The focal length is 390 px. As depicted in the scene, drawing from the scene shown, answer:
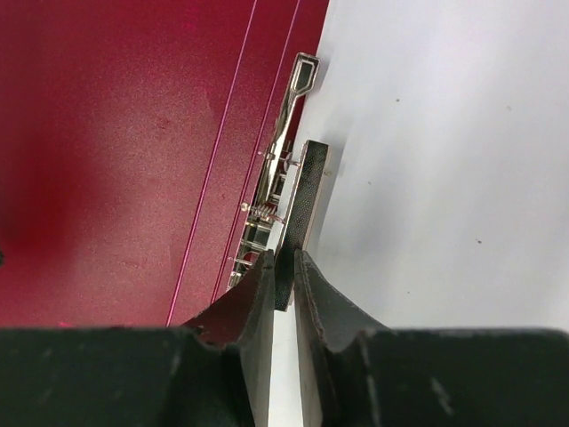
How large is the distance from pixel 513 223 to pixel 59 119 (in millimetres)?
213

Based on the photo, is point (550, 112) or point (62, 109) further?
point (62, 109)

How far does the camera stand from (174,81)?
0.176 m

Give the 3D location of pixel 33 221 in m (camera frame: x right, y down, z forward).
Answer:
(-0.126, 0.004, 0.193)

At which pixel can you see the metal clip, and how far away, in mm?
(273, 190), 166 mm

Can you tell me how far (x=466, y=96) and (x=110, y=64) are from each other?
16.0 cm

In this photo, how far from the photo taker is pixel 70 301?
0.193 m

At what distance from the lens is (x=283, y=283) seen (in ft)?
0.496

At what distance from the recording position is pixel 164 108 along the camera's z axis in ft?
0.584

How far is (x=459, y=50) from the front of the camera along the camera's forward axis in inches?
6.21

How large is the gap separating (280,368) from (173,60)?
15.1cm

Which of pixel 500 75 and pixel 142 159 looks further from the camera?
pixel 142 159

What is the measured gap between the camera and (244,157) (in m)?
0.174

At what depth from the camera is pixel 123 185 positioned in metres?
0.184

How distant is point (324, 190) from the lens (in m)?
0.170

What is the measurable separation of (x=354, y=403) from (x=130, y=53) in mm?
187

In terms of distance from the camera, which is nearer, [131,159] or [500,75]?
[500,75]

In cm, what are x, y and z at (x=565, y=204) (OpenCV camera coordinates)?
(11.6, -0.4, 15.6)
